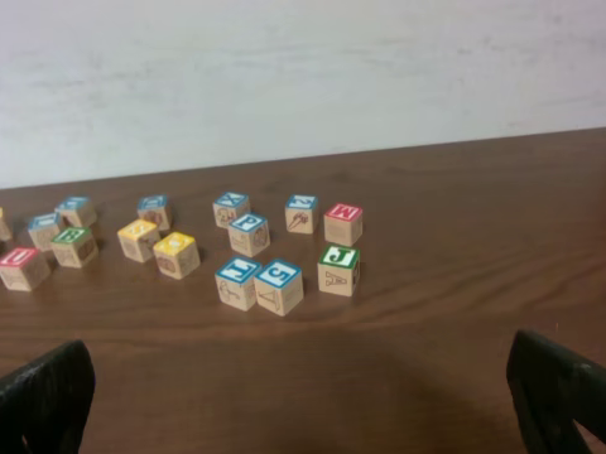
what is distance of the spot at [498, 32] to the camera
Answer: 55.2 centimeters
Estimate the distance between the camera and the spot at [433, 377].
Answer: 28.0 centimeters
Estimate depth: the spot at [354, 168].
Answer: 57.2 centimeters
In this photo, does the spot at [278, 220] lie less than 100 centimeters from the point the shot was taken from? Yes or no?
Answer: yes
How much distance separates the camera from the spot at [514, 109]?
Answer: 61.0 centimeters
